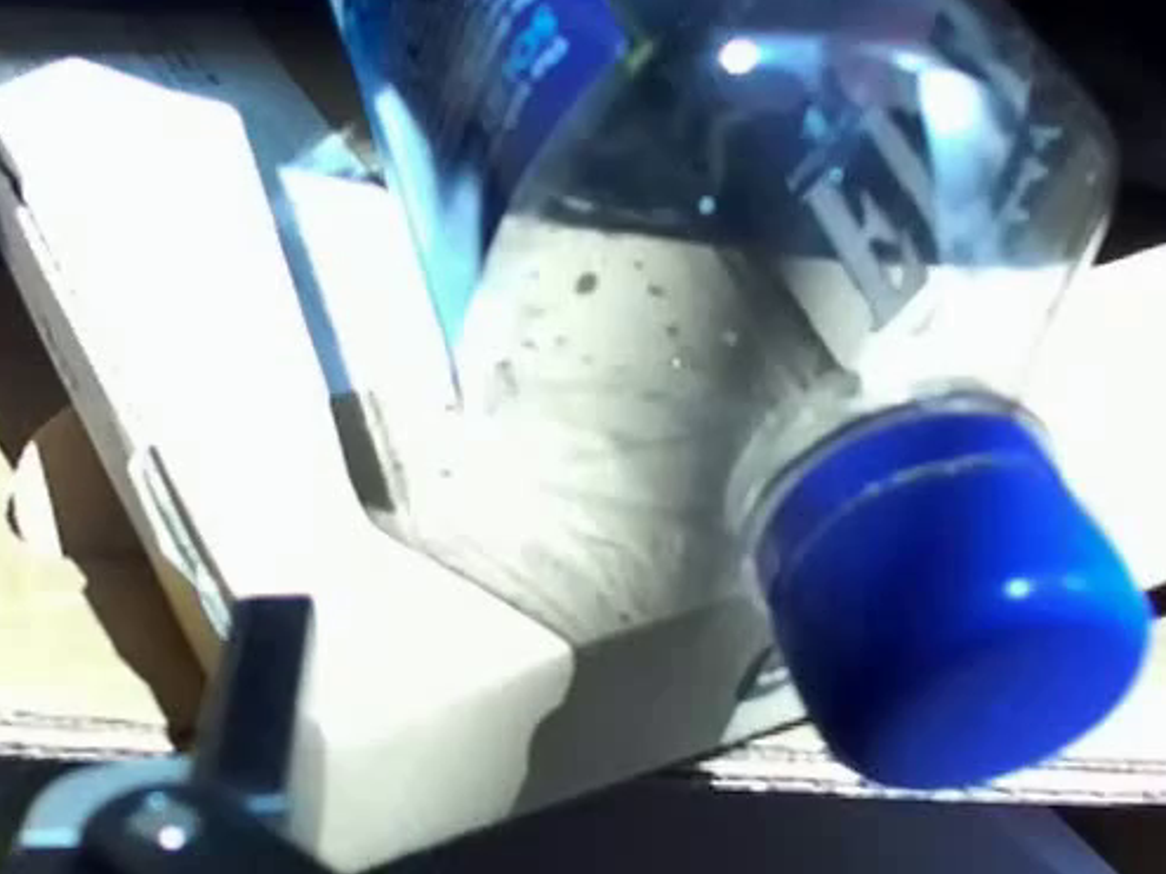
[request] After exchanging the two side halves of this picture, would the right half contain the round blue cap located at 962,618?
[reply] no
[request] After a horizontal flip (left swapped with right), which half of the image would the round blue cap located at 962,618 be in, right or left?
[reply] left
